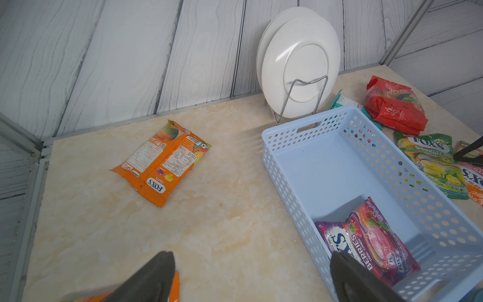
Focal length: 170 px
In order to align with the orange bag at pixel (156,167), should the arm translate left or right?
Compared with the jaws, the orange bag at pixel (156,167) is off to the left.
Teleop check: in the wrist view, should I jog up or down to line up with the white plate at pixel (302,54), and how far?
To bring the jaws onto the white plate at pixel (302,54) vertically in the wrist view, the gripper should travel 110 mm up.
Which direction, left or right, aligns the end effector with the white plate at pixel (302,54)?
In this image, the white plate at pixel (302,54) sits on the gripper's right.
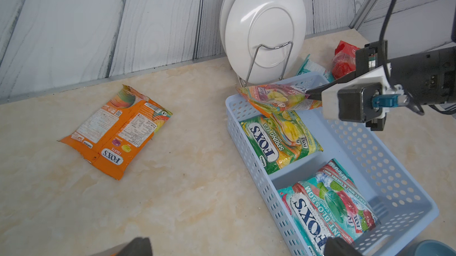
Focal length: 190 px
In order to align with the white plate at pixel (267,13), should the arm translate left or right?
Compared with the jaws, the white plate at pixel (267,13) is off to the right.
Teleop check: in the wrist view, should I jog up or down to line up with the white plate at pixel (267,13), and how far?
To bring the jaws onto the white plate at pixel (267,13) vertically in the wrist view, the gripper should travel 123 mm up.
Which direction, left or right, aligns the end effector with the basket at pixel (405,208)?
In this image, the basket at pixel (405,208) sits on the gripper's right.
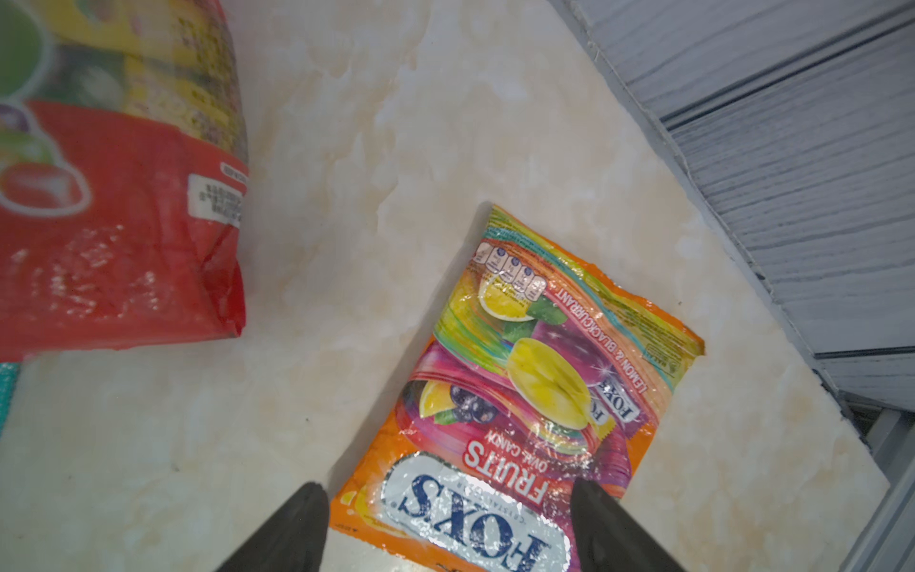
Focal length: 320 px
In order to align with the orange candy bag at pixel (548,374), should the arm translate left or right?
Compared with the jaws, the orange candy bag at pixel (548,374) is off to the right.
